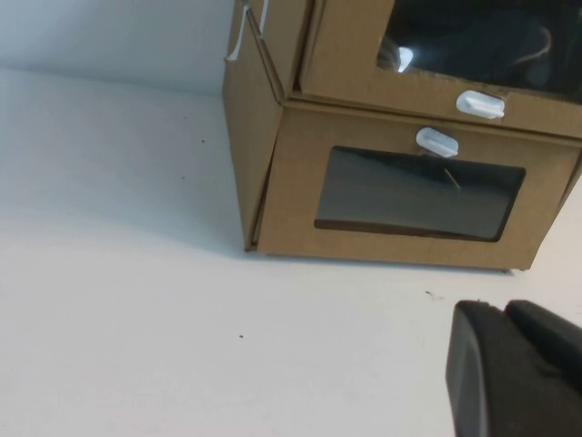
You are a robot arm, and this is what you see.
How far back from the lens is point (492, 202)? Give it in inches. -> 19.3 inches.
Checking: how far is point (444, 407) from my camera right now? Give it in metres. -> 0.386 metres.
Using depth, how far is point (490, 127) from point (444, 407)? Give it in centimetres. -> 21.5 centimetres.
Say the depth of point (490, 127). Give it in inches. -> 17.1 inches.
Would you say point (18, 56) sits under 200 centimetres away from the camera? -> Yes.
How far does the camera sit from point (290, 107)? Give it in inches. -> 15.8 inches.
